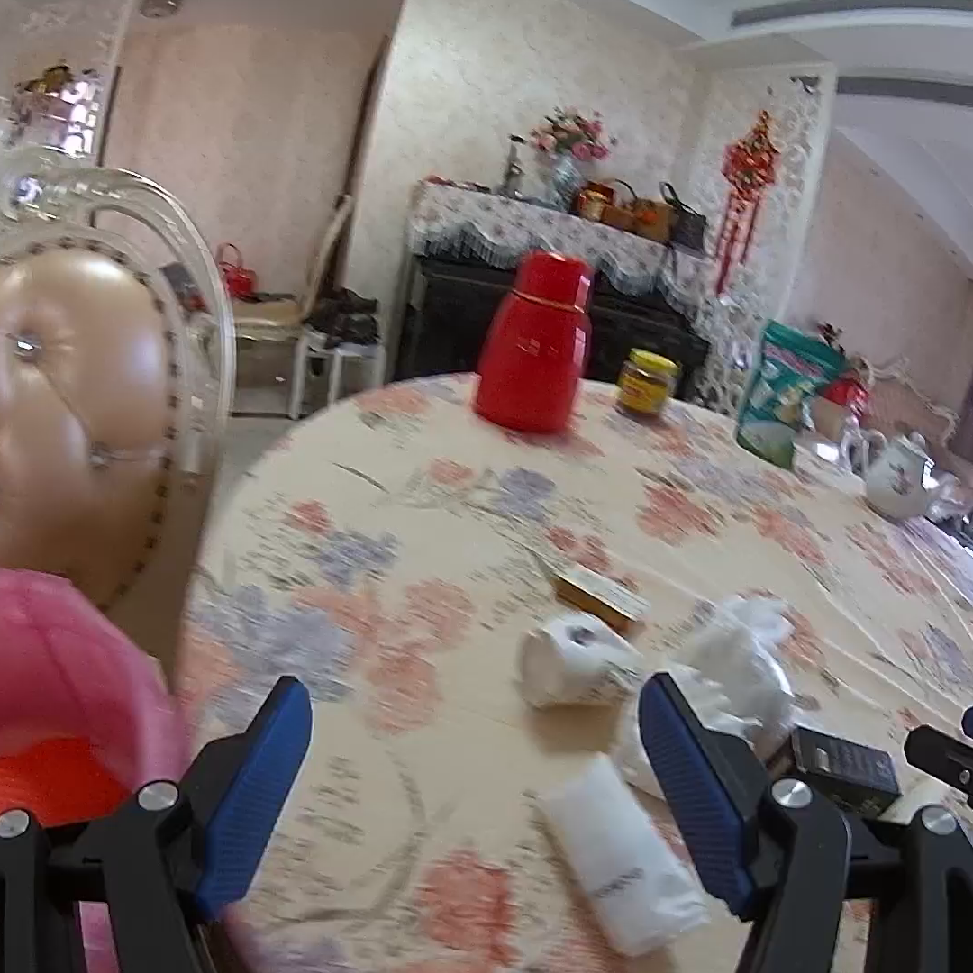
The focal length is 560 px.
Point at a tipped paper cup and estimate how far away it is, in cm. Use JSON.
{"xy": [568, 665], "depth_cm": 28.4}
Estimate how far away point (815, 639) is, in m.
0.440
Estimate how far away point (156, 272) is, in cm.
42.0
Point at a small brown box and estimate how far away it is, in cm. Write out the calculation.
Location: (599, 595)
Edge pixels: (556, 573), (641, 620)
Apparent span = sqrt((641 - 556)^2 + (620 - 573)^2) = 97 px
Real span ≈ 7.2 cm
Distance = focal length * real span / apparent span = 560 * 7.2 / 97 = 41.6 cm
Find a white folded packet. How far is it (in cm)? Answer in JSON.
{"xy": [622, 859], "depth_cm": 19.9}
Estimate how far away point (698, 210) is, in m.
2.507
